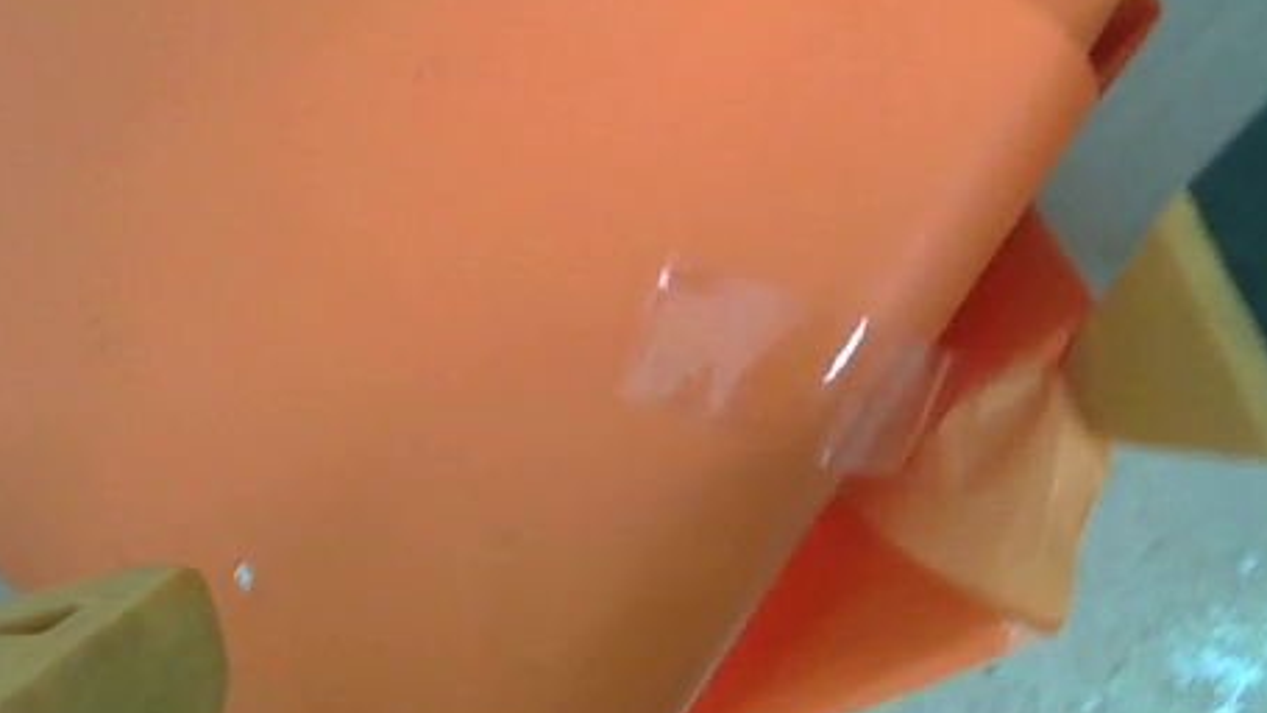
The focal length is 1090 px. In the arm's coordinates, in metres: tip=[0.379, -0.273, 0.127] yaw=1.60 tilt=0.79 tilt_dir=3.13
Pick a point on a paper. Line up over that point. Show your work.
Paper: at (416, 98)
Going straight down, the gripper lands at: (728, 596)
Gap right in the image ≈ -0.042 m
Gap up in the image ≈ 0.061 m
Image right, in the arm's axes = (cos(yaw), sin(yaw)) = (cos(1.60), sin(1.60)) = (-0.029, 1.000)
Image up, in the arm's axes = (-sin(yaw), cos(yaw)) = (-1.000, -0.029)
Move = gap right × image right + gap up × image up = -0.042 × (-0.029, 1.000) + 0.061 × (-1.000, -0.029) = (-0.060, -0.044) m
New position = tip + move = (0.379, -0.273) + (-0.060, -0.044) = (0.319, -0.317) m
Length of the move = √((-0.060)² + (-0.044)²) = 0.074 m
Lined up already (within 0.02 m)? 0.074 ≥ 0.02, so no
